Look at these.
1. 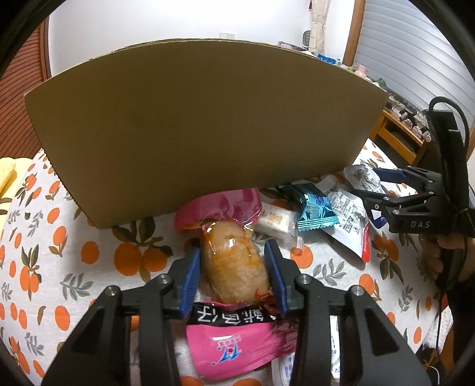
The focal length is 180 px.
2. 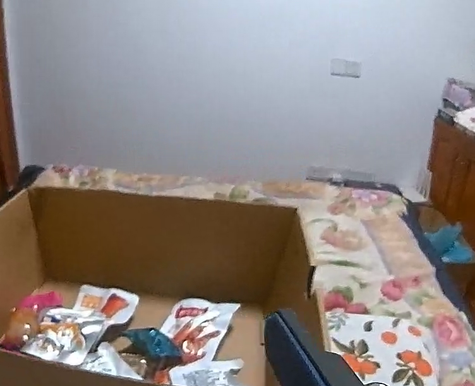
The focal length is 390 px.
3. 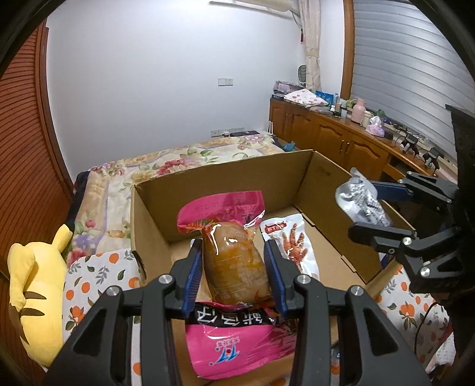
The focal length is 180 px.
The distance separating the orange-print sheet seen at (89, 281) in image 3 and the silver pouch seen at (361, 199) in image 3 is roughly 37.4 cm.
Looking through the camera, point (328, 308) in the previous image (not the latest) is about 85.0 cm away.
